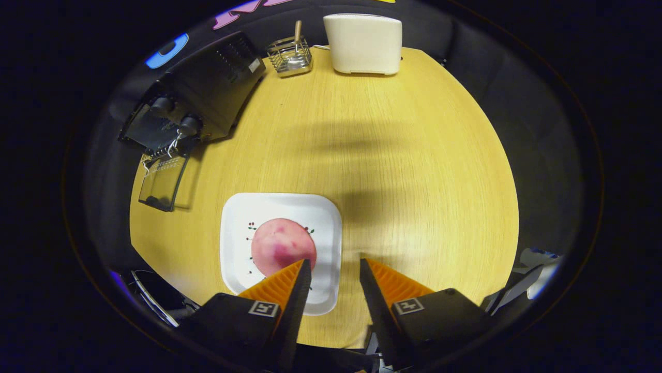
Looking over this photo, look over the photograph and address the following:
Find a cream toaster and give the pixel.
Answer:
(363, 43)

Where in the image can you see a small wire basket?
(289, 57)

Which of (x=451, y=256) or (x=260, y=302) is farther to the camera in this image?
(x=451, y=256)

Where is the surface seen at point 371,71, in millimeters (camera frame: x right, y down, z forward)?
(62, -243, 217)

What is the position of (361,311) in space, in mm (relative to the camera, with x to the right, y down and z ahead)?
(30, 157, 150)

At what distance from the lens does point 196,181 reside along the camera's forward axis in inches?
9.09

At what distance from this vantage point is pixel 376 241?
0.555 ft

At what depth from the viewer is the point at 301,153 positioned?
8.17 inches

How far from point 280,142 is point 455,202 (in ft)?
0.798

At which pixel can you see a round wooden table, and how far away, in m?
[414,171], 0.181 m

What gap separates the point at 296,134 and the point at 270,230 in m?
0.149

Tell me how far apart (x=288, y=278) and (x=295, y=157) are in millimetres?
161

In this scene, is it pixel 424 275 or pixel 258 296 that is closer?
pixel 258 296

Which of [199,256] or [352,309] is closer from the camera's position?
[352,309]

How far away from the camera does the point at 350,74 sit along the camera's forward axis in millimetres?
242

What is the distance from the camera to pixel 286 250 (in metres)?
0.180

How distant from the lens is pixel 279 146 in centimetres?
21.6

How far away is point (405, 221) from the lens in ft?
0.555

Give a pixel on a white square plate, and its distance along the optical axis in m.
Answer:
(243, 212), 0.200 m

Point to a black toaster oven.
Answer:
[212,85]

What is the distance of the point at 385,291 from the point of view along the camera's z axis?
0.086 m

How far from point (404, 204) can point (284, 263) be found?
157 millimetres
